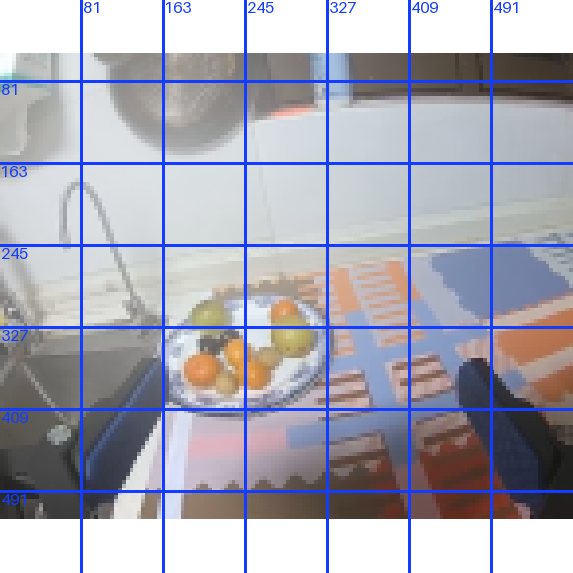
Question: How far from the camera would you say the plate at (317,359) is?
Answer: 381 mm or so.

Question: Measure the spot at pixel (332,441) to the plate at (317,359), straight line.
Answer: Close to 103 mm.

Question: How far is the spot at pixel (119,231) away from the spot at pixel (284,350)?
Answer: Somewhere around 357 mm.

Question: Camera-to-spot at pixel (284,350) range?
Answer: It's roughly 385 mm from the lens.

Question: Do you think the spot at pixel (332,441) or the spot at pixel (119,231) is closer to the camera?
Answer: That's the spot at pixel (332,441).

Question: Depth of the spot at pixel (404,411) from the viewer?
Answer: 312 mm from the camera.

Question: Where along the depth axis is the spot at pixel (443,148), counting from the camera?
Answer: Around 491 mm.

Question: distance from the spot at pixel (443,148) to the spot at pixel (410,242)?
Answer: Looks like 169 mm.

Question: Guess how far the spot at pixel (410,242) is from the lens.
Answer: 560 mm or so.

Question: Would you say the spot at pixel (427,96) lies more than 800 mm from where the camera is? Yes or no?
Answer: no

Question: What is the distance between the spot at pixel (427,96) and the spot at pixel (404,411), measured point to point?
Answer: Approximately 503 mm.

